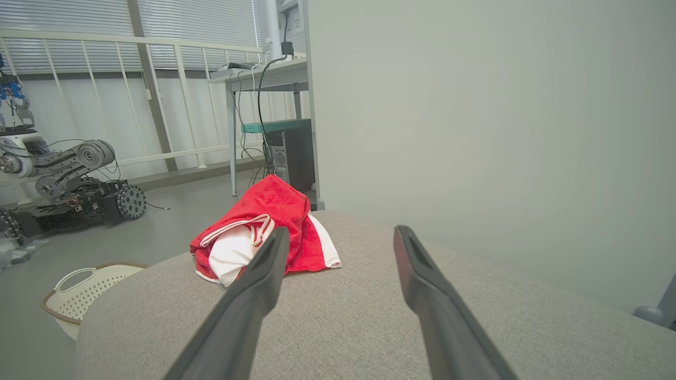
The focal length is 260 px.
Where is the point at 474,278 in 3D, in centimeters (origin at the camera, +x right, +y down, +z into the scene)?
(18.2, 8.8, 34.5)

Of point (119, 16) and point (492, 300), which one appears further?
point (119, 16)

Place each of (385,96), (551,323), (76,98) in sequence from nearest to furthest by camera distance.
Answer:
(551,323) → (385,96) → (76,98)

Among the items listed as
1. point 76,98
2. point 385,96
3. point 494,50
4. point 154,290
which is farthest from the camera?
point 76,98

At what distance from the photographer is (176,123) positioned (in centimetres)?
219.7

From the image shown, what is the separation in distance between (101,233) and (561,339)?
2.074m

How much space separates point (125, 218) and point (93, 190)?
0.869ft

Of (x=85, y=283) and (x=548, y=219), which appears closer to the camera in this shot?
(x=548, y=219)

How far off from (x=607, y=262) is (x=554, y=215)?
0.123m

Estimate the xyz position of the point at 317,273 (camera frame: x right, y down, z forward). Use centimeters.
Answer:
(-2.9, 8.5, 36.4)

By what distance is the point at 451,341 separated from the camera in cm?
6.2

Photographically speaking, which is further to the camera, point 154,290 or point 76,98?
point 76,98

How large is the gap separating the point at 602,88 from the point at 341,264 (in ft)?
1.750

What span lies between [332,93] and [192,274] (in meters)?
0.705

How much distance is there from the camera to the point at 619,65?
39.8cm

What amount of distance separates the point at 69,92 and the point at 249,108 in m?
1.268

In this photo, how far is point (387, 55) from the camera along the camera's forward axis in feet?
2.248

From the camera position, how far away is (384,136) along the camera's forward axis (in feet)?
2.501

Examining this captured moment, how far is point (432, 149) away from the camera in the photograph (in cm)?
66.9

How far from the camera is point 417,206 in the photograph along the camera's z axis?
2.448 feet

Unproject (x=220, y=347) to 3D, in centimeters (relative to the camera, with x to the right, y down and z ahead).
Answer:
(-2.7, 3.1, 5.9)

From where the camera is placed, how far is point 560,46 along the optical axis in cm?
44.4

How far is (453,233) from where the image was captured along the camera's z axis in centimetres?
68.9
